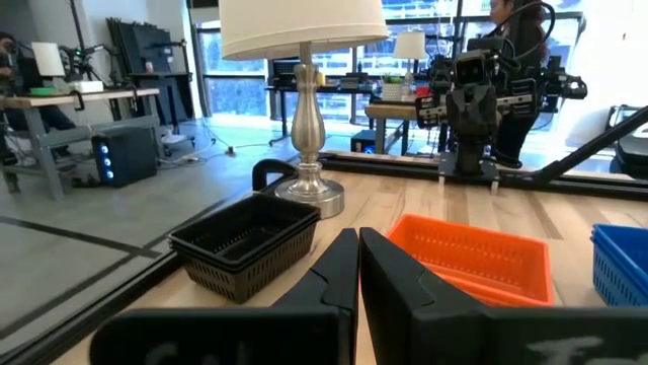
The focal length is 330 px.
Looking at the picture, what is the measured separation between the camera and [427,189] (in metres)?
0.69

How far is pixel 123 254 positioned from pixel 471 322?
7.801 ft

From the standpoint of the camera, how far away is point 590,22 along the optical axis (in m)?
3.61

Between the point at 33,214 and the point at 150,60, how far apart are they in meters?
2.64

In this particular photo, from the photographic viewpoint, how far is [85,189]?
3.08 m

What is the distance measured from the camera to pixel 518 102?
1.719 feet

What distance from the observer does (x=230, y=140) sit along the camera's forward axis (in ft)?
15.10

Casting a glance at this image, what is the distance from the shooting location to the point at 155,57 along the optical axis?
4424mm

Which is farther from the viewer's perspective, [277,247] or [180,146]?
[180,146]

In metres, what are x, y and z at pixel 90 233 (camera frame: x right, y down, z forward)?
(-1.643, 0.329, 2.256)

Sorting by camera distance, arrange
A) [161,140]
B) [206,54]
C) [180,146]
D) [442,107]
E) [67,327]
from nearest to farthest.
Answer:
1. [67,327]
2. [442,107]
3. [161,140]
4. [180,146]
5. [206,54]

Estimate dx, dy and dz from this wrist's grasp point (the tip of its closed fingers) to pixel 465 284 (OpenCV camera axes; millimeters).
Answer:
(108, 64, 168)

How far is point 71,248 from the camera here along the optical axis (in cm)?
206.5

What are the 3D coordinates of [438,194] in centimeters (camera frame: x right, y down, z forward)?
(22.6, 1.6, 66.3)

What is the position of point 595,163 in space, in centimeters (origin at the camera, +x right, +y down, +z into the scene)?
(209.7, -17.6, 253.2)

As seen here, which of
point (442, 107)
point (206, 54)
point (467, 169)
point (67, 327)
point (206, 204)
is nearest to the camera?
point (67, 327)

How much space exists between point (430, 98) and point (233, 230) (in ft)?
1.34

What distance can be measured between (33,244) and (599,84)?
5427mm

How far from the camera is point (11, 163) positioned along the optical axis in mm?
3112

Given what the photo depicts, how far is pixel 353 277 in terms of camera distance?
0.232ft

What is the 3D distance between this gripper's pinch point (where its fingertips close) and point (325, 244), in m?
0.38

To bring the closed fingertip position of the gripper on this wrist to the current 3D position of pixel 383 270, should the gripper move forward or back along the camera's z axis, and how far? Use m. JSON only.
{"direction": "back", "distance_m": 0.034}

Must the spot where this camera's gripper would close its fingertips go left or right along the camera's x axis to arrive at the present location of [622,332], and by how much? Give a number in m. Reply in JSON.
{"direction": "right", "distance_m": 0.022}

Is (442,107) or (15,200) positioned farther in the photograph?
(15,200)

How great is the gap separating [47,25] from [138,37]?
94.5cm

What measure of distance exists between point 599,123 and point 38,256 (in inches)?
208.40

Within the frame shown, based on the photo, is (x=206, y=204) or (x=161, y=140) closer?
(x=206, y=204)
